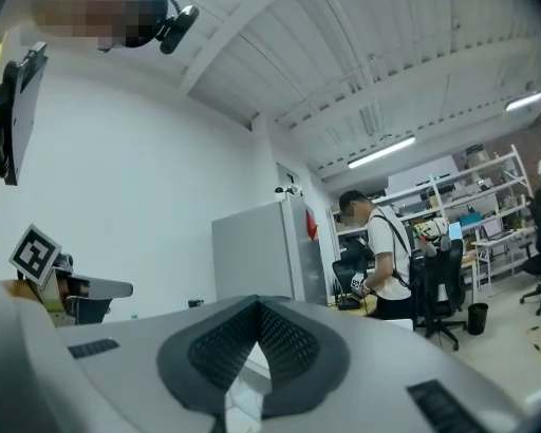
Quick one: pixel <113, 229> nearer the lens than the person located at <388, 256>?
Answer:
yes
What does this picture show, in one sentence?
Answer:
A wide-angle view past a dark gripper shows a white-walled workshop where someone in a white shirt and dark cap stands near office chairs and cluttered shelves.
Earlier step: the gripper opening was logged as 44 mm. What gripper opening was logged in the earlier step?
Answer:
The gripper opening was logged as 44 mm.
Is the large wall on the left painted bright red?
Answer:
No, it's white.
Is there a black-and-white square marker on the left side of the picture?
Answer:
Yes, a black-and-white square marker is visible at the left.
